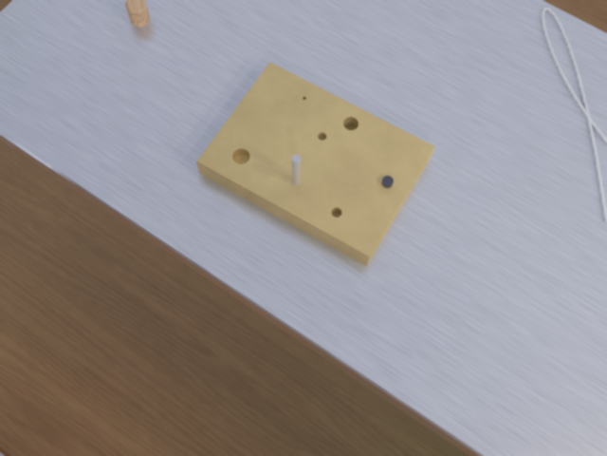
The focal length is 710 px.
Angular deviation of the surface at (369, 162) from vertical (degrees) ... 90
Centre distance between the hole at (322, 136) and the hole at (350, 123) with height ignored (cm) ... 3.5
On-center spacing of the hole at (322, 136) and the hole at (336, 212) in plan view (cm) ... 8.9
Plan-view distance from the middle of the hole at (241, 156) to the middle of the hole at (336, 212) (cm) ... 11.8
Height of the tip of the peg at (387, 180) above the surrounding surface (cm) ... 0.6
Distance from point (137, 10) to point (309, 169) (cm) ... 28.3
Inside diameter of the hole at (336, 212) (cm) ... 1.1
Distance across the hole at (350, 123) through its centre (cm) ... 1.7
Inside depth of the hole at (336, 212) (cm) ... 1.3
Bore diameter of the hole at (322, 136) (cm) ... 1.0
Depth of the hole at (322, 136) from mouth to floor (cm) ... 1.0
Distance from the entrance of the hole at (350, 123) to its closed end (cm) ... 1.9
